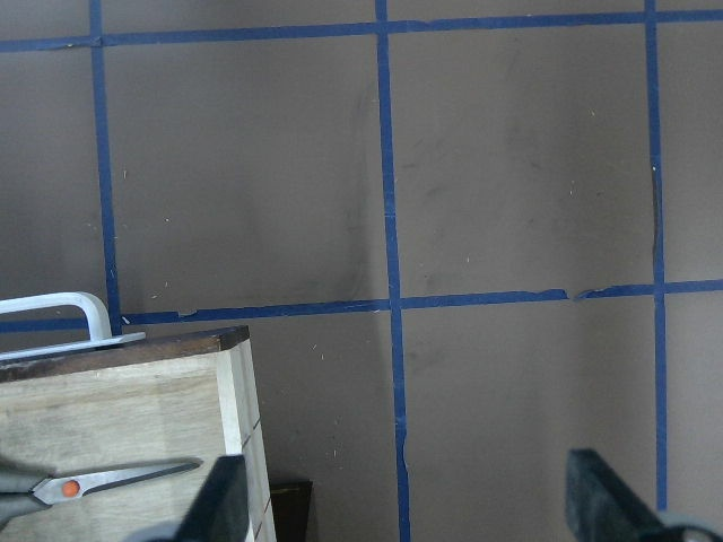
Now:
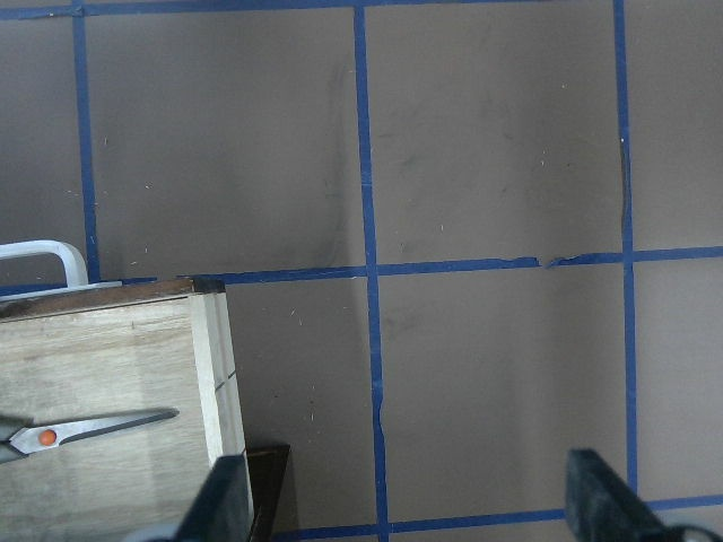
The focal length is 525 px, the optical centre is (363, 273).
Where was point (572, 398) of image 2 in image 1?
[601, 433]
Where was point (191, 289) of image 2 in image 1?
[217, 347]
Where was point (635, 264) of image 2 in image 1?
[667, 296]
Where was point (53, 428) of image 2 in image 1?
[76, 479]
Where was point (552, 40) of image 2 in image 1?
[582, 65]
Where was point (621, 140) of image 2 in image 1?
[653, 168]
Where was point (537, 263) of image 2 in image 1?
[565, 296]
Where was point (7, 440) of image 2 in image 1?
[30, 491]
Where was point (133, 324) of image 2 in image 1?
[157, 376]
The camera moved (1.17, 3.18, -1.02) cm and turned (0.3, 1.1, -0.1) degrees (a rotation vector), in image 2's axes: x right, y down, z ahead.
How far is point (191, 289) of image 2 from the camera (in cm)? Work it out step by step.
Match in image 1: (217, 347)
Lens distortion: small
Corrected for the turn = (217, 347) rotated by (-0.3, -1.1, 0.1) degrees = (206, 350)
Disparity in y = 350 - 289 = 61 px
Pixels from centre = 350 - 273 = 77 px
Depth = (focal length × move down - pixels from centre × move ahead) / disparity = (525 × 3.18 - 77 × (-1.02)) / 61 = (1669.5 - (-78.54)) / 61 = 1748.04 / 61 = 28.7 cm
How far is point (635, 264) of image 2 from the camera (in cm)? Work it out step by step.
Match in image 1: (667, 296)
Lens distortion: small
Corrected for the turn = (667, 296) rotated by (-0.3, -1.1, 0.1) degrees = (654, 299)
Disparity in y = 299 - 264 = 35 px
Pixels from centre = 299 - 273 = 26 px
Depth = (focal length × move down - pixels from centre × move ahead) / disparity = (525 × 3.18 - 26 × (-1.02)) / 35 = (1669.5 - (-26.52)) / 35 = 1696.02 / 35 = 48.5 cm
